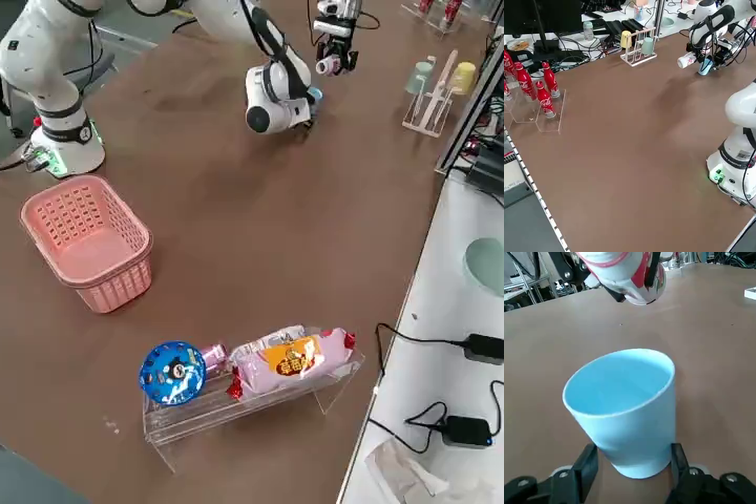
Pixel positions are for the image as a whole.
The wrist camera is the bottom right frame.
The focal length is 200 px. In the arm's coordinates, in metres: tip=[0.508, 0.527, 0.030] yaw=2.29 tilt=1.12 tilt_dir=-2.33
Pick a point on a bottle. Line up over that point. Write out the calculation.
Bottle: at (627, 275)
Where the gripper would land: (642, 469)
Error right in the picture ≈ 0.013 m (measured in the arm's xy plane; from this camera angle, the point appears left of the landing spot)
Error up in the picture ≈ 0.112 m
Picture right, in the arm's axes = (cos(yaw), sin(yaw)) = (cos(2.29), sin(2.29)) = (-0.659, 0.752)
Picture up, in the arm's axes = (-sin(yaw), cos(yaw)) = (-0.752, -0.659)
Move = error right · picture right + error up · picture up = 0.013 · (-0.659, 0.752) + 0.112 · (-0.752, -0.659) = (-0.093, -0.064) m
Target = tip + move = (0.508, 0.527) + (-0.093, -0.064) = (0.415, 0.463) m
Length of the move = √((-0.093)² + (-0.064)²) = 0.113 m
Lined up already (within 0.02 m)? 0.113 ≥ 0.02, so no
